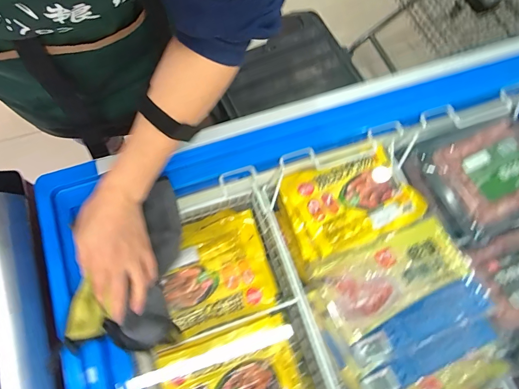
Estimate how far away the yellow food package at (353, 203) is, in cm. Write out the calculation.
Opposite edges: (288, 234), (416, 189)
Physical size ~ 24.9 cm
Size in the image = sqrt((416 - 288)**2 + (234 - 189)**2) = 136 px
Focal length ~ 340 px
Distance from the camera = focal length * physical size / size in the image = 340 * 24.9 / 136 = 62.2 cm
